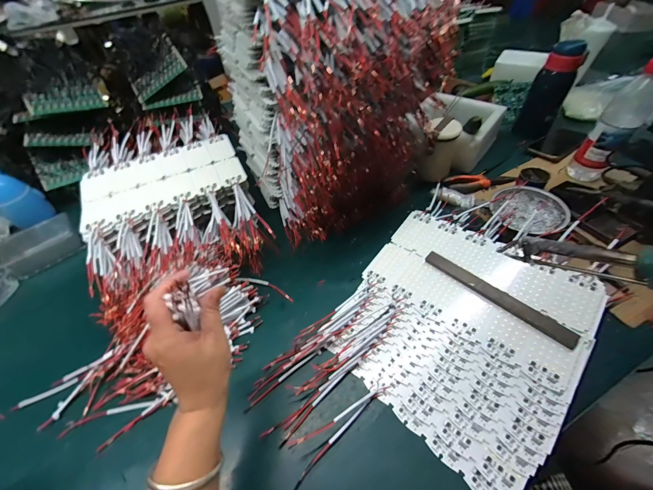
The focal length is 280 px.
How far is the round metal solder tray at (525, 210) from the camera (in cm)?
55.7
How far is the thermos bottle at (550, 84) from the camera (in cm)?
66.3
